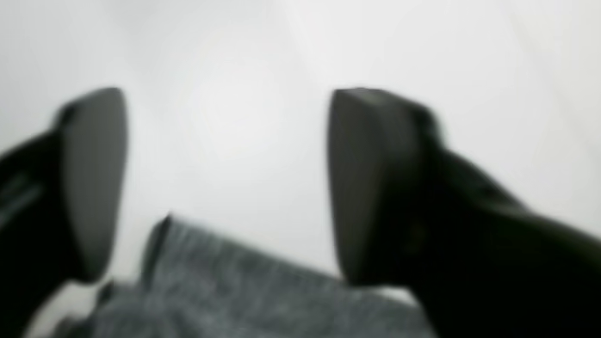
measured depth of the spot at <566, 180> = 38.4 cm
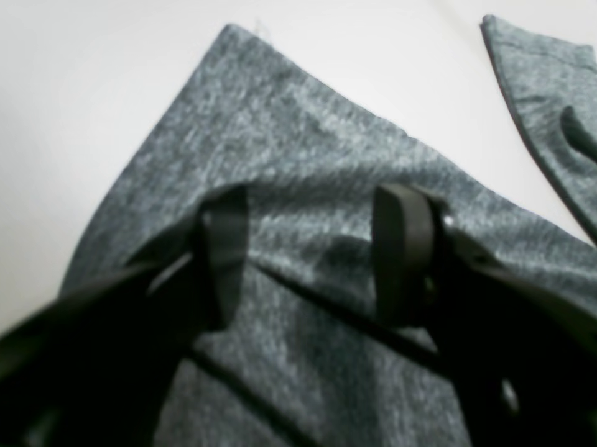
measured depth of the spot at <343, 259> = 12.8 cm
